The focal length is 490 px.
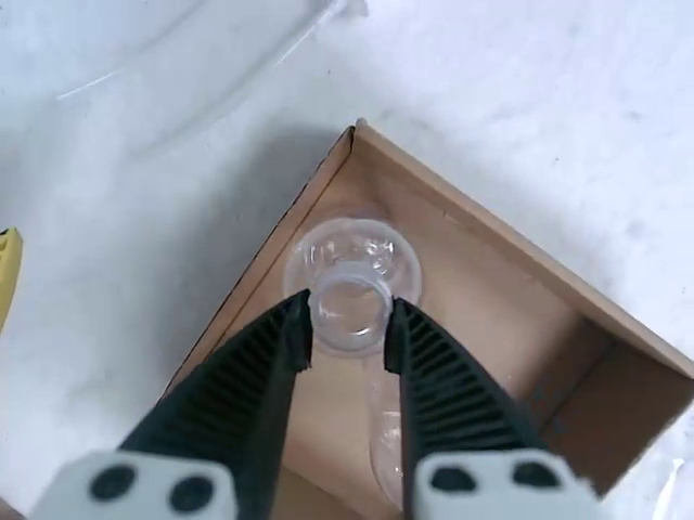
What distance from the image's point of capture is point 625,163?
218 millimetres

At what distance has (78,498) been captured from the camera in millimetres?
70

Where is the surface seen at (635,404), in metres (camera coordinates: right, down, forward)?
(0.112, 0.057, 0.195)

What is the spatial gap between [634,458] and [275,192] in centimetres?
17.8

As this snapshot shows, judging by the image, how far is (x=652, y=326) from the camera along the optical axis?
22.9 cm

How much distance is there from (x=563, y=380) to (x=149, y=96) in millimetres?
227

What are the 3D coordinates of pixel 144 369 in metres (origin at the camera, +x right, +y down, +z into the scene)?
(-0.100, 0.052, 0.232)

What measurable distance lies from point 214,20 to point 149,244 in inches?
4.04

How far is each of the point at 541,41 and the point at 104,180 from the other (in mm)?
202

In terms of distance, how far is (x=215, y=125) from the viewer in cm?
21.7

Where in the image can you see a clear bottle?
[349, 265]

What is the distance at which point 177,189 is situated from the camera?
22.1 centimetres

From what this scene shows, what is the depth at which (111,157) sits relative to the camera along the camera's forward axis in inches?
8.64

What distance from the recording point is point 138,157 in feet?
0.719

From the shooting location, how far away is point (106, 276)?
227 mm
